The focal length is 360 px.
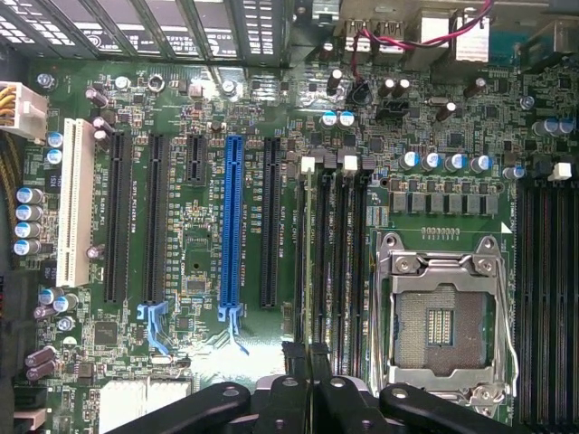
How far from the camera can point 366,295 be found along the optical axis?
7.67 inches

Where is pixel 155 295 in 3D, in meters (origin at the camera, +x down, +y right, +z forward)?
(0.039, -0.071, 0.189)

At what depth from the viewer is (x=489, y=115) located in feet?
0.661

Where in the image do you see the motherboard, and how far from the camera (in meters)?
(207, 235), 0.194 meters

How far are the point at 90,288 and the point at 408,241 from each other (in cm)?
17.5

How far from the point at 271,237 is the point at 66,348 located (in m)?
0.126

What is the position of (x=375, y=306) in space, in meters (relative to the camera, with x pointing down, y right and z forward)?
(0.047, 0.048, 0.194)

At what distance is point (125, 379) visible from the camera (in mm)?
190

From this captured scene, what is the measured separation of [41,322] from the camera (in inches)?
7.42

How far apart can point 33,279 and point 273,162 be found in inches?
5.49

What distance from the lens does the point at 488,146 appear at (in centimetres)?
20.1

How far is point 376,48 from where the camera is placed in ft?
0.606

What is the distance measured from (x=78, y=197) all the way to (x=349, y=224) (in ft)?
0.465

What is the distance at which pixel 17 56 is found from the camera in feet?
0.618

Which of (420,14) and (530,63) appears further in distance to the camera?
(530,63)

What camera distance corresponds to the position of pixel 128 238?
19.2 cm

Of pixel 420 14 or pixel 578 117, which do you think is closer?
pixel 420 14
